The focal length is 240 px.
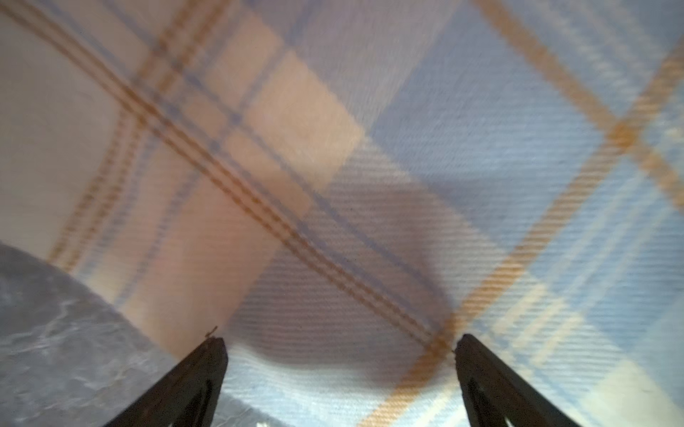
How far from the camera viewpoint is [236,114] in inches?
3.36

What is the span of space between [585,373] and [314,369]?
4.38 inches

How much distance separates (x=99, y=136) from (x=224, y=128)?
0.048 meters

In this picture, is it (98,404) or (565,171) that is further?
(98,404)

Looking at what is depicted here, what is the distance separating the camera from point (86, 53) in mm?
86

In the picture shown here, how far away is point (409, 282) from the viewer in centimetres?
9.2

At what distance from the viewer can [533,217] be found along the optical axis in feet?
0.288

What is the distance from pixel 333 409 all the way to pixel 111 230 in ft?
0.362

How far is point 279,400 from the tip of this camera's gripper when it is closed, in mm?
34

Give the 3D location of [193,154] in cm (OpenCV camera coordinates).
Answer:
(-5.3, -2.0, 8.8)

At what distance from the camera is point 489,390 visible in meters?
0.074

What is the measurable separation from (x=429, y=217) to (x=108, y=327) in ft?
0.451

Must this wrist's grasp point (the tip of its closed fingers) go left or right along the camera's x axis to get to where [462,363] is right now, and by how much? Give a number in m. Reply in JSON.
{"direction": "right", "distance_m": 0.046}

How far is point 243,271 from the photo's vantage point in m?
0.093

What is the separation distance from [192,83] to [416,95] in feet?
0.257

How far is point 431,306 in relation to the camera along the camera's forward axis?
0.094 meters

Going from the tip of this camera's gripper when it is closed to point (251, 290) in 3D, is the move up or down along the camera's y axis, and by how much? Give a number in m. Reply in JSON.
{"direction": "up", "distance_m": 0.022}

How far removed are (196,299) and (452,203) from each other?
0.104m

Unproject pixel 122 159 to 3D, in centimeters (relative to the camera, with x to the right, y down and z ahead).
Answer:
(-8.1, -1.8, 9.0)

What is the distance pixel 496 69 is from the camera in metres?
0.080

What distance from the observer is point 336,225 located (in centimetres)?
9.0

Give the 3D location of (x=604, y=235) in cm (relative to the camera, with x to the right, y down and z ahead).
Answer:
(9.9, 0.8, 8.9)

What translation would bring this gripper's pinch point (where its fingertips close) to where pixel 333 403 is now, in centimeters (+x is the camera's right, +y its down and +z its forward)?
(-0.2, 2.3, 0.4)
